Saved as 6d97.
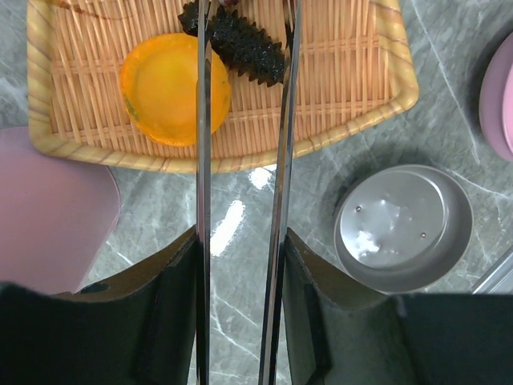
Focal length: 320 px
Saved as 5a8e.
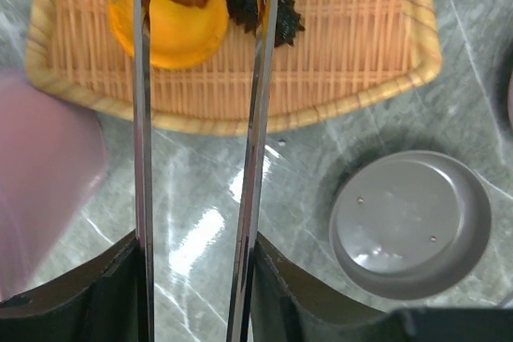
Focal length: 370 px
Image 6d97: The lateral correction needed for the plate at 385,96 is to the right.
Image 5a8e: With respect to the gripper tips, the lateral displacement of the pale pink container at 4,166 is 0.07 meters to the left.
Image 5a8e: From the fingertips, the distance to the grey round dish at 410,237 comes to 0.21 meters.
